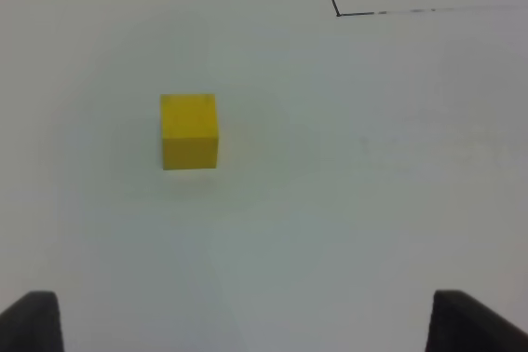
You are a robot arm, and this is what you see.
lateral gap to the yellow cube @ x=188, y=131:
1.3 inches to the left
fingertip plane to the yellow cube @ x=188, y=131:
10.1 inches
